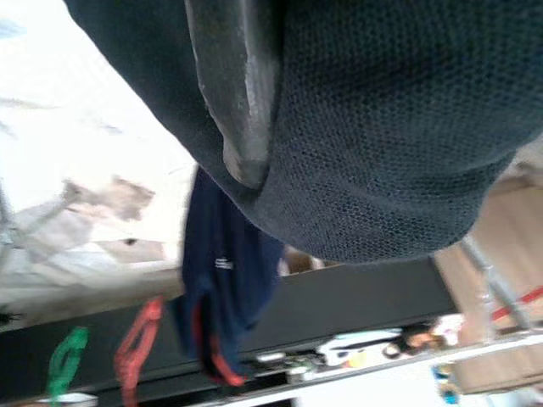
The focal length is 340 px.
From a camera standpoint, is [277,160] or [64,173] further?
[64,173]

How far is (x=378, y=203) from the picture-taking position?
0.220 feet

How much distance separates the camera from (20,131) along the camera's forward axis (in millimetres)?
1012

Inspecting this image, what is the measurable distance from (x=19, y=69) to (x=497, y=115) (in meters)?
1.120

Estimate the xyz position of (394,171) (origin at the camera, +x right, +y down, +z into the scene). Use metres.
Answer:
(0.023, -0.007, 0.065)

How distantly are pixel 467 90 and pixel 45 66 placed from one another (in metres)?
1.085

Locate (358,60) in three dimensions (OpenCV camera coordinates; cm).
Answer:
(1.7, -2.9, 6.7)

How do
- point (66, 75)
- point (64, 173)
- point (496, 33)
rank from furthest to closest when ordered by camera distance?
point (64, 173), point (66, 75), point (496, 33)

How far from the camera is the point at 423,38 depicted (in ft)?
0.204

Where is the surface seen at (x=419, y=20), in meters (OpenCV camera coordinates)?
(0.026, -0.034, 0.061)

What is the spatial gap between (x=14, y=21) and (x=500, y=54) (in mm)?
1063

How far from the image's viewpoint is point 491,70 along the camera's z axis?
0.202 feet

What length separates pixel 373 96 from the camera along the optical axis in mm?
67

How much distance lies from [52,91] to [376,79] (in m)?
1.114

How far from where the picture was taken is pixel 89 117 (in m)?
1.018

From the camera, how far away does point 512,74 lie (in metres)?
0.061

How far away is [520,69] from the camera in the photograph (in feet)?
0.199

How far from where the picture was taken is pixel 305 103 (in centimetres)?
6.3

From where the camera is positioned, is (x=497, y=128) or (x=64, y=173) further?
(x=64, y=173)

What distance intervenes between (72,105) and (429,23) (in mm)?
1133

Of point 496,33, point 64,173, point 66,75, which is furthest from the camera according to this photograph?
point 64,173

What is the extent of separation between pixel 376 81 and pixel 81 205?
146.7 cm

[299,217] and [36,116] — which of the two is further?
[36,116]
